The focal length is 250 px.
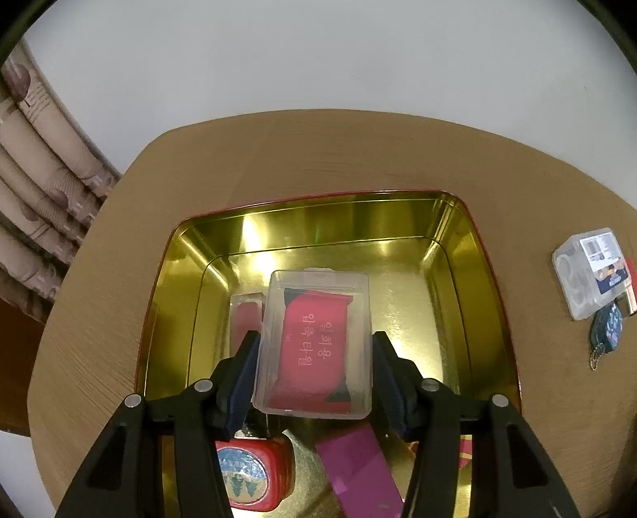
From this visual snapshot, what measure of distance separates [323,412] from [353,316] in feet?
0.16

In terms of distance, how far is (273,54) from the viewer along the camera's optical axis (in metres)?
0.22

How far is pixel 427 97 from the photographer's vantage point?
21.8 cm

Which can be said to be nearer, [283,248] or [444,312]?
[444,312]

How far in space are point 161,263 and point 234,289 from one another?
0.05 meters

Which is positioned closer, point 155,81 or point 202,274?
point 202,274

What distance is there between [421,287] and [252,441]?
0.13m

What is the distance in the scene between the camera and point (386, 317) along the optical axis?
14.2cm

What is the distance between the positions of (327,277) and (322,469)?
111 mm

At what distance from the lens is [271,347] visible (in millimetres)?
113

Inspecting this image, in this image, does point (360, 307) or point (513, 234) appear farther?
point (513, 234)

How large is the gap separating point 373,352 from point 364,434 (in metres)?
0.04

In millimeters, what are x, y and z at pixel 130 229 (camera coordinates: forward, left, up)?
(226, 214, 36)

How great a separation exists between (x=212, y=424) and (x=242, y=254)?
5.09 inches

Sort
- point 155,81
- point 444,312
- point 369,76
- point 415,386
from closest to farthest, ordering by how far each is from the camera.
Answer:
1. point 415,386
2. point 444,312
3. point 369,76
4. point 155,81

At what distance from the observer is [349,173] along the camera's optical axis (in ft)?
0.68

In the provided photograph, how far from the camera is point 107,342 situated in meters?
0.16

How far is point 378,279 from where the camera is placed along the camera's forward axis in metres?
0.15

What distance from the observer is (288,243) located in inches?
6.54

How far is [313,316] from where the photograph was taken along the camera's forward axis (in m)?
0.12

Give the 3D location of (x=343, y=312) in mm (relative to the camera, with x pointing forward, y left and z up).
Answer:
(117, -12, -25)

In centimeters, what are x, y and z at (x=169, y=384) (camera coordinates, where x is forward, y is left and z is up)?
(11.5, 8.8, -7.3)

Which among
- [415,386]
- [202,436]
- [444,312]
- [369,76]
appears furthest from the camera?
[369,76]
